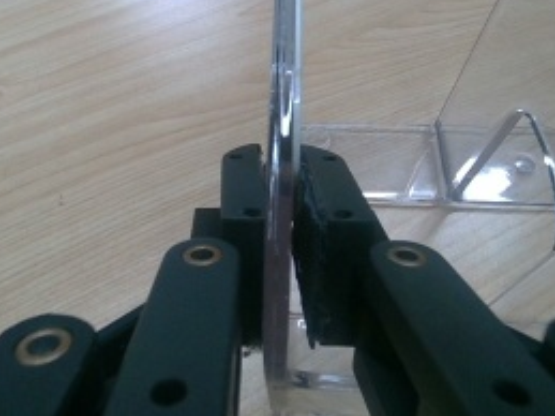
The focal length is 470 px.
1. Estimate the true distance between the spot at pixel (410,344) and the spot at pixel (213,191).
17.4 cm
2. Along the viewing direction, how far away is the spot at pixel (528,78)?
26.2 cm
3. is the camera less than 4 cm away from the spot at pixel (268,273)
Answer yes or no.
No
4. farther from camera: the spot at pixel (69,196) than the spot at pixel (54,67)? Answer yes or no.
No
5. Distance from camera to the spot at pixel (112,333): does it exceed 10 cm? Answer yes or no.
No
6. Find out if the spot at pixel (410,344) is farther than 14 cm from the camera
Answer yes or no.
No
